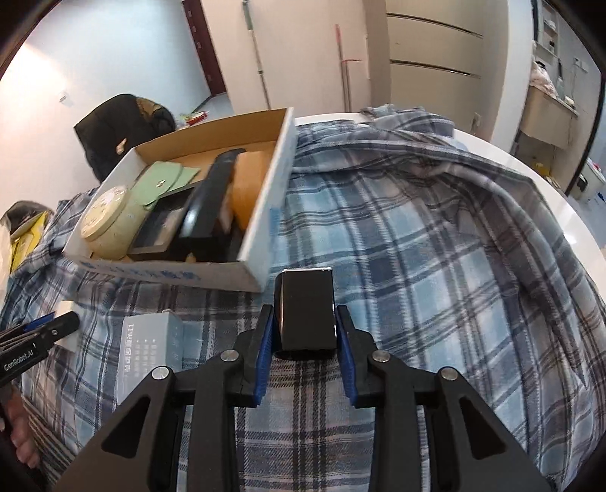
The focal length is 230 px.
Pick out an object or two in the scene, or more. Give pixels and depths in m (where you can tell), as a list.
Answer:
- pale blue-grey small box (151,347): 0.109 m
- round white table (548,189)
- white charger (68,309)
- glossy black block (306,314): 0.102 m

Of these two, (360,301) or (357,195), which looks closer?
(360,301)

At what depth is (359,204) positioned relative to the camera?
179 millimetres

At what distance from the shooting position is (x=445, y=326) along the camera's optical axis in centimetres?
11.3

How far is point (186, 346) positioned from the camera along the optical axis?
0.422ft

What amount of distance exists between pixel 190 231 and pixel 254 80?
1551mm

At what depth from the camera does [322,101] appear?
130.7 cm

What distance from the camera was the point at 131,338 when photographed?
0.114 m

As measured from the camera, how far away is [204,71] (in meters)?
2.896

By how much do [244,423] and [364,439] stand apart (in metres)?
0.064

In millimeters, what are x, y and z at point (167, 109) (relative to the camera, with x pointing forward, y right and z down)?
(1018, -798, -849)

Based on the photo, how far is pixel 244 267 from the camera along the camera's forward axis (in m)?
0.116

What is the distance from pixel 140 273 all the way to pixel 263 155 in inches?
5.06

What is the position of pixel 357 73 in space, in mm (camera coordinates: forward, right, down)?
(1120, 351, -1130)

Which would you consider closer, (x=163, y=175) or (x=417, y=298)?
(x=417, y=298)

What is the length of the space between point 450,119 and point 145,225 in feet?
4.537

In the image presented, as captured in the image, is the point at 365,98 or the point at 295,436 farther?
the point at 365,98

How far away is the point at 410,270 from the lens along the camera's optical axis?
0.139m
